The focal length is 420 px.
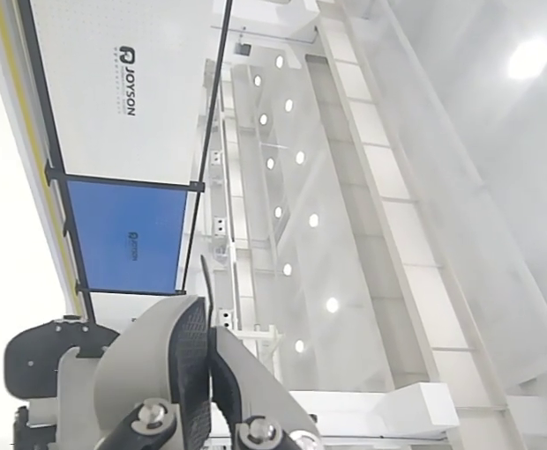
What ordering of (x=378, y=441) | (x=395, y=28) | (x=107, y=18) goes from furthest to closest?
(x=395, y=28) > (x=378, y=441) > (x=107, y=18)

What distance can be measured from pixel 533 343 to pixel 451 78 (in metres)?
2.288

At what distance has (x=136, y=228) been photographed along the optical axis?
2721 mm

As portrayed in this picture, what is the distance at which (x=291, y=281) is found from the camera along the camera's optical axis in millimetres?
5310

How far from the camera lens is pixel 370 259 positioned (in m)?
4.085

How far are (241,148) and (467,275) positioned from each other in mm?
4148

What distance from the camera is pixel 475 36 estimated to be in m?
3.843

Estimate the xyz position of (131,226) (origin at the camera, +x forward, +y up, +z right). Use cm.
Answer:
(270.3, -0.1, -94.6)

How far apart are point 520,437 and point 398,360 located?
1.106 m

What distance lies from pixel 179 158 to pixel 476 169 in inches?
90.99

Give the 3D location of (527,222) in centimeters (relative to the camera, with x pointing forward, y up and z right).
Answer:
(303.2, -1.2, 164.3)

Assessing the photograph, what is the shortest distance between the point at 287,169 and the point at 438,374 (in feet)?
12.115

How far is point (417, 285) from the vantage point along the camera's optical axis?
3.264 meters

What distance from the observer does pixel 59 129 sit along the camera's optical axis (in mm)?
2182

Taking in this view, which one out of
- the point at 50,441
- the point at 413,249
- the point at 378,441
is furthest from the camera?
the point at 413,249

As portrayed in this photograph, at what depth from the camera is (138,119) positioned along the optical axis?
2208mm

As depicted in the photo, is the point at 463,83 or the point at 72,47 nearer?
the point at 72,47

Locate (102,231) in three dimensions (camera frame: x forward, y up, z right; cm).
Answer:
(269.0, -2.5, -115.1)

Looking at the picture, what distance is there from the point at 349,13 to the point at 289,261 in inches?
114.00

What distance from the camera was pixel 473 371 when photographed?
2852mm

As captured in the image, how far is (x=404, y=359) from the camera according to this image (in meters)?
3.451

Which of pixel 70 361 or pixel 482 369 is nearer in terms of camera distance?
pixel 70 361

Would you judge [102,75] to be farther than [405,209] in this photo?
No
